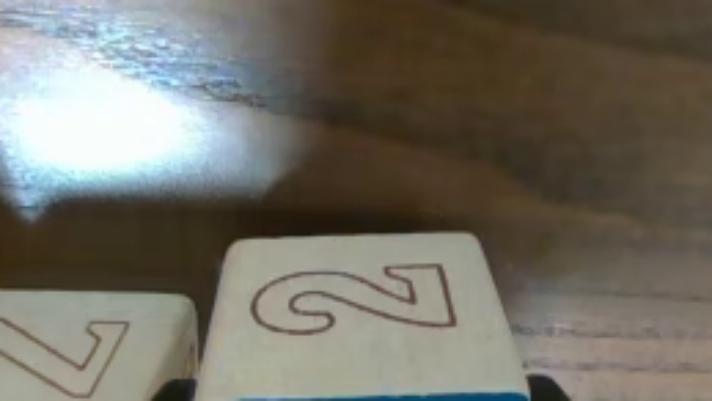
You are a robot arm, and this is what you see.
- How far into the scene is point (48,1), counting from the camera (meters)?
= 0.102
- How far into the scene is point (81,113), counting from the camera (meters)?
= 0.107
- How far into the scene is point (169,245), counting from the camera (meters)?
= 0.113
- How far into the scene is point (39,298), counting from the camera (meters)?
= 0.112
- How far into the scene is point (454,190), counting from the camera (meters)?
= 0.110
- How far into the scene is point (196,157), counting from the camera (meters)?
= 0.109
